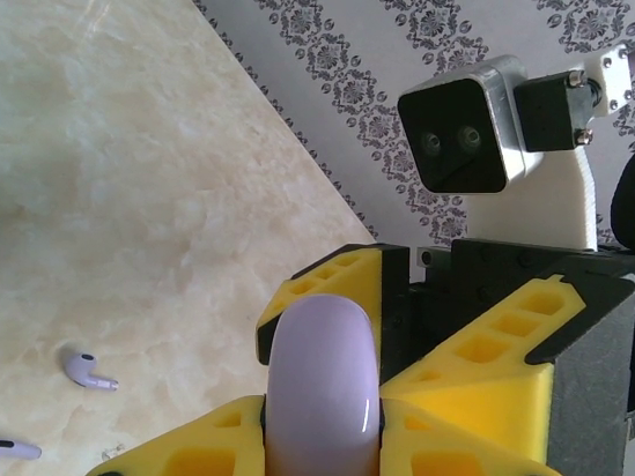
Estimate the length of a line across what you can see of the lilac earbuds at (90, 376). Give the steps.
Actual size ≈ 2.6 cm
Endpoints: (70, 356), (103, 389)
Size in the image = sqrt((103 - 70)^2 + (389 - 356)^2) = 47 px
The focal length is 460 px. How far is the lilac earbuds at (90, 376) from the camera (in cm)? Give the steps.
Depth = focal length * actual size / size in the image = 460 * 2.6 / 47 = 25.4 cm
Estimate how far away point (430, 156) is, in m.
0.168
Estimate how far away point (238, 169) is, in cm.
46.6
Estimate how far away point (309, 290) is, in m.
0.169
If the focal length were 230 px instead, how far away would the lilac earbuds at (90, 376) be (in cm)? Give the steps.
Depth = focal length * actual size / size in the image = 230 * 2.6 / 47 = 12.7 cm
